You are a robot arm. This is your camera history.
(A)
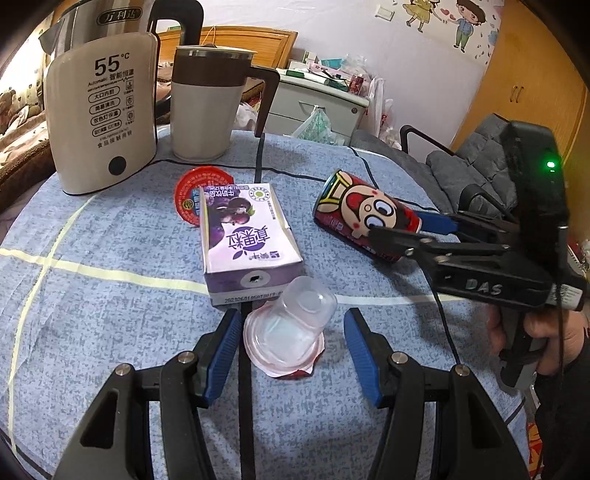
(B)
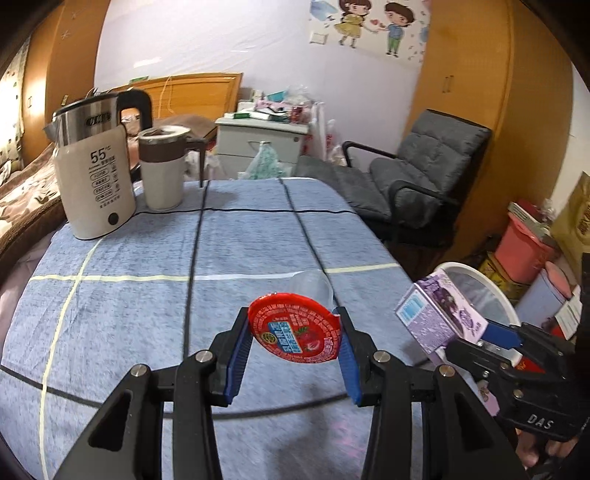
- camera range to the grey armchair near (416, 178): 689mm
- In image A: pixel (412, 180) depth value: 362mm
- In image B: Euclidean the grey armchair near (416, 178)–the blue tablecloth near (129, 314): 864mm
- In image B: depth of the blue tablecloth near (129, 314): 187mm
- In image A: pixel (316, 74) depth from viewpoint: 725mm
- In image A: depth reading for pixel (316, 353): 121mm
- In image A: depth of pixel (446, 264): 97mm
